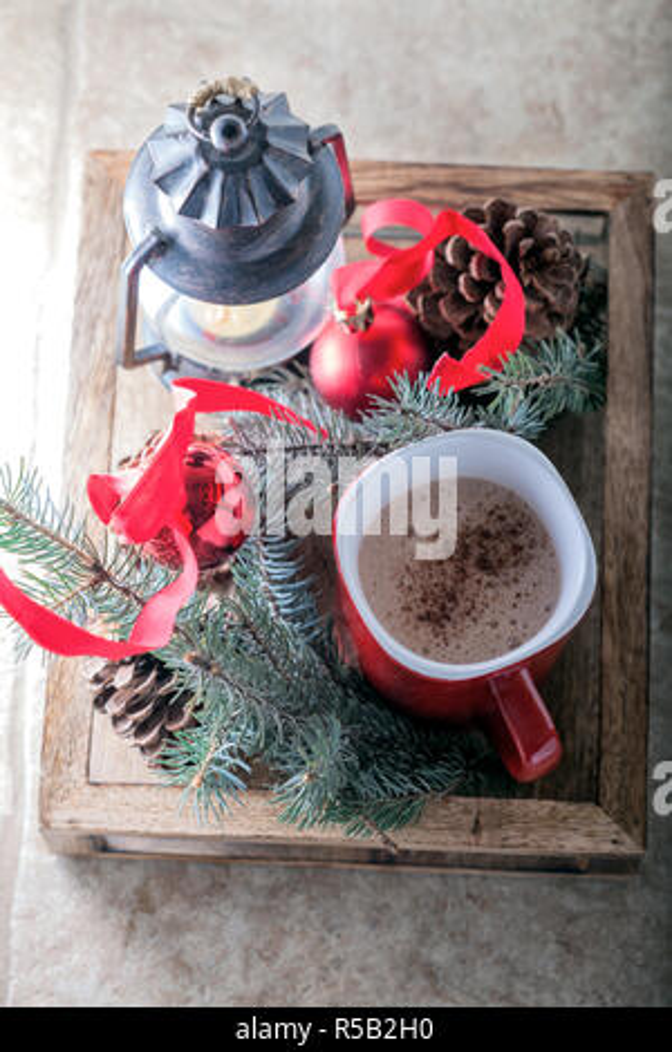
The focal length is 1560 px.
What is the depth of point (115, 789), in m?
0.644
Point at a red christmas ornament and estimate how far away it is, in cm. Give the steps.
Position in the image: (209, 509)
Endpoints: (178, 567), (225, 451)
Span in the image = √((225 − 178)² + (567 − 451)²) = 125 px
Physical span ≈ 4.9 cm
Distance from the camera = focal length × physical span / span in the image = 1560 × 4.9 / 125 = 61.2 cm
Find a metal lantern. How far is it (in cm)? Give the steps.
Position in the image: (231, 233)
Endpoints: (193, 374), (267, 95)
Span in the image = √((267 − 193)² + (374 − 95)²) = 289 px
Physical span ≈ 11.2 cm
Distance from the camera = focal length × physical span / span in the image = 1560 × 11.2 / 289 = 60.5 cm
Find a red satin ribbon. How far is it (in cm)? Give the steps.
Position in the image: (417, 269)
Endpoints: (361, 218), (507, 357)
Span in the image = √((507 − 361)² + (357 − 218)²) = 202 px
Physical span ≈ 8.2 cm
Distance from the camera = focal length × physical span / span in the image = 1560 × 8.2 / 202 = 63.3 cm
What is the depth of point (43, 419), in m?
0.812
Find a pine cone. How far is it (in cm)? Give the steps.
Position in the image: (482, 283)
Endpoints: (417, 316), (574, 245)
Span in the image = √((574 − 417)² + (316 − 245)²) = 172 px
Physical span ≈ 7.1 cm
Distance from the camera = focal length × physical span / span in the image = 1560 × 7.1 / 172 = 64.4 cm
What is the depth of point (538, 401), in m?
0.610
